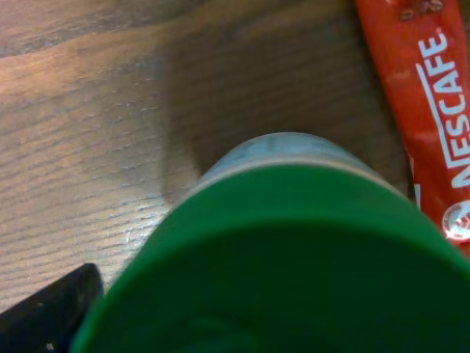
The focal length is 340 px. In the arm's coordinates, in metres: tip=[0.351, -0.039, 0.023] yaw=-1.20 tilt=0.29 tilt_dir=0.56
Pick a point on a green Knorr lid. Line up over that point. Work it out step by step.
Green Knorr lid: pixel (295, 263)
Spot straight below the gripper: (257, 288)
Offset right in the picture ≈ 0.009 m
Offset up in the picture ≈ 0.020 m
Picture right, in the arm's axes = (cos(yaw), sin(yaw)) = (cos(-1.20), sin(-1.20)) = (0.362, -0.932)
Picture up, in the arm's axes = (-sin(yaw), cos(yaw)) = (0.932, 0.362)
Move = offset right * picture right + offset up * picture up = 0.009 * (0.362, -0.932) + 0.020 * (0.932, 0.362) = (0.022, -0.001) m
Goal = tip + move = (0.351, -0.039) + (0.022, -0.001) = (0.373, -0.040) m
Length of the move = sqrt(0.022^2 + (-0.001)^2) = 0.022 m
Lined up before the move (within 0.02 m)? 0.022 >= 0.02, so no
